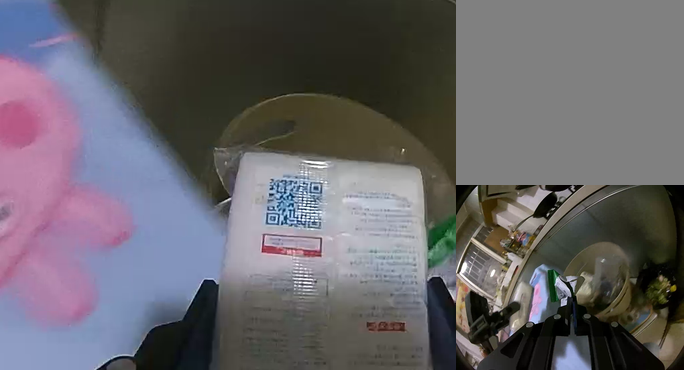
Which sits in front relative to the camera, pixel (x=308, y=115) or the white plastic-wrapped pack at (x=323, y=312)?
white plastic-wrapped pack at (x=323, y=312)
Which sits in front relative to the camera, pixel (x=266, y=167) or pixel (x=24, y=80)?
pixel (x=266, y=167)
Which sits in front relative to the camera, pixel (x=189, y=145) or pixel (x=35, y=221)?
pixel (x=35, y=221)
What is the depth value of pixel (x=53, y=279)? In cm, please.
16.9
How far away does pixel (x=212, y=248) sit from the point where this was shot? In cm, please.
19.2
From pixel (x=189, y=145), how far is the white plastic-wrapped pack at (x=323, y=312)? In cm, please.
64.0
